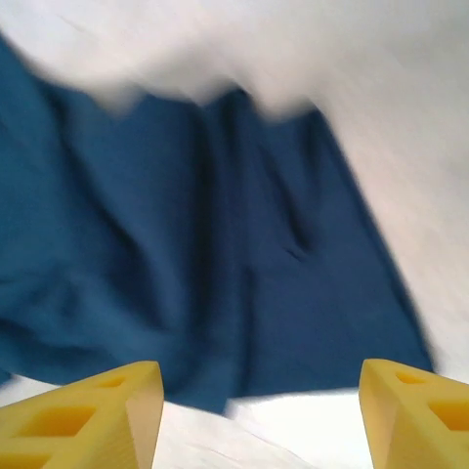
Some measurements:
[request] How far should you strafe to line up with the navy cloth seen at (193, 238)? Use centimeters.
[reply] left: 3.2
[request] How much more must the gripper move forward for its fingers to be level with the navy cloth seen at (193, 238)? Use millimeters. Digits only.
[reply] 106
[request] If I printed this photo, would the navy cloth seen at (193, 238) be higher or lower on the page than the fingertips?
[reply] higher
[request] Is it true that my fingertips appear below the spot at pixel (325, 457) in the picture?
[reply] no
